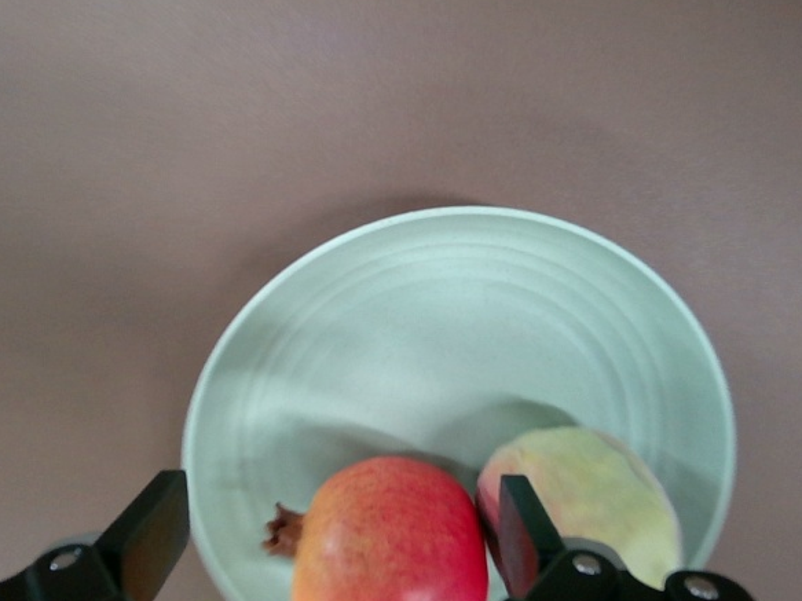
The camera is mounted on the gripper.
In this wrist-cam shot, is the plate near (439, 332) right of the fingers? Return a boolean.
True
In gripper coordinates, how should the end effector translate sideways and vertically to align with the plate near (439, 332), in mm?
It's 35 mm to the right and 35 mm up.
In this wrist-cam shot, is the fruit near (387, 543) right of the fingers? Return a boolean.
True
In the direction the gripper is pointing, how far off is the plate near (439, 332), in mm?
About 68 mm, forward only.
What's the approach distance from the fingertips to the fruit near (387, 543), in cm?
0.7 cm.
